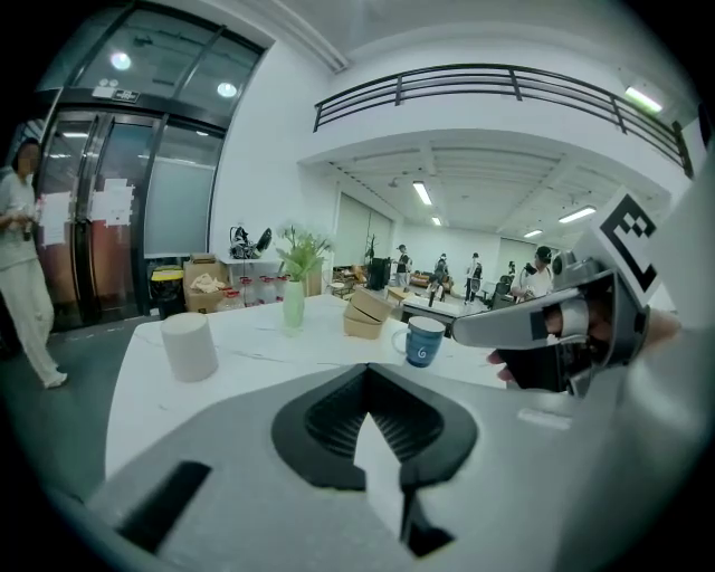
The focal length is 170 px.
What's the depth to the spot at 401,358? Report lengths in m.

0.358 metres or so.

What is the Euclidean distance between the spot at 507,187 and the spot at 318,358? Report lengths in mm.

roughly 4003 millimetres

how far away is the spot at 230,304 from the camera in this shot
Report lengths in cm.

127.7 centimetres.

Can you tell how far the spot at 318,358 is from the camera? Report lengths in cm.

Approximately 32.4 centimetres.

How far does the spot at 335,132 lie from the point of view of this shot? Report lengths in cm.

I'd say 194.8 centimetres.

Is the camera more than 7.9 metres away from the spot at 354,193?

Nope.

